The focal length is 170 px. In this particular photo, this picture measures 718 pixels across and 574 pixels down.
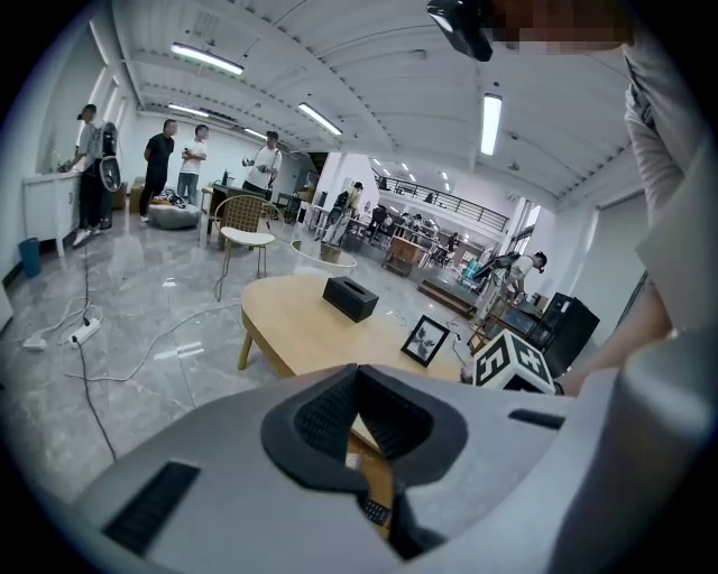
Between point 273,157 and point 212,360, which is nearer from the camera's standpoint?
point 212,360

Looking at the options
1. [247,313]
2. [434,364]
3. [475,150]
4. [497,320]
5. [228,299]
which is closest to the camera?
[247,313]

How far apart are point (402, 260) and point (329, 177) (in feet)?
12.062

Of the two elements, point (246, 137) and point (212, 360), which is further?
point (246, 137)

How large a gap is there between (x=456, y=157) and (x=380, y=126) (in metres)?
1.730

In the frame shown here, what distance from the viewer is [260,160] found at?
224.8 cm

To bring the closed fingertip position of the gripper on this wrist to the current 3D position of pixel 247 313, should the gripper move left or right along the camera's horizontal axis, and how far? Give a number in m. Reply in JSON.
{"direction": "left", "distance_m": 0.345}

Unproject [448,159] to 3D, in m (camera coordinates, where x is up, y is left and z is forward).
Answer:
(2.599, -2.014, 2.919)

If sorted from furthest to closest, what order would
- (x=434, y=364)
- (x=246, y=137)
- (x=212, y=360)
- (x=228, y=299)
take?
1. (x=246, y=137)
2. (x=228, y=299)
3. (x=212, y=360)
4. (x=434, y=364)

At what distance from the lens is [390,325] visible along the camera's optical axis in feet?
2.347

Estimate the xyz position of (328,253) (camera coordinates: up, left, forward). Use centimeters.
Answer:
(27.7, 28.1, 176.0)

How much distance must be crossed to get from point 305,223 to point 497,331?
5144mm

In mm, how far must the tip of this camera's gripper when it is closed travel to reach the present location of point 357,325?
539

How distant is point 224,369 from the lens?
654mm

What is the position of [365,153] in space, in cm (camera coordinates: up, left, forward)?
(344.1, -28.3, 394.4)

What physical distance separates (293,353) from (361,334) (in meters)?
0.260

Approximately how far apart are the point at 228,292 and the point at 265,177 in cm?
225.3

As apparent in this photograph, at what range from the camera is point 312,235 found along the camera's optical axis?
4407mm

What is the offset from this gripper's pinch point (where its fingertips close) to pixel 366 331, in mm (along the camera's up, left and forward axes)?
(-140, -35, 509)

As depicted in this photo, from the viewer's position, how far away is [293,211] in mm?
5314

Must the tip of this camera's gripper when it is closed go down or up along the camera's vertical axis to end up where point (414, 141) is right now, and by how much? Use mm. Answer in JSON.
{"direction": "up", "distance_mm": 3090}

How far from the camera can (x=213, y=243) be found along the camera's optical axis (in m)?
1.853

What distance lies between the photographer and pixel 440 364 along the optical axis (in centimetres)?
56.8

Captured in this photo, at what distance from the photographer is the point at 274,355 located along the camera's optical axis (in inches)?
16.16

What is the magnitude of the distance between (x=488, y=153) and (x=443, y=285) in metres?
2.665

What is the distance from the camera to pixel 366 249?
4.479m

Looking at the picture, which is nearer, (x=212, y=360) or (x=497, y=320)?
(x=212, y=360)
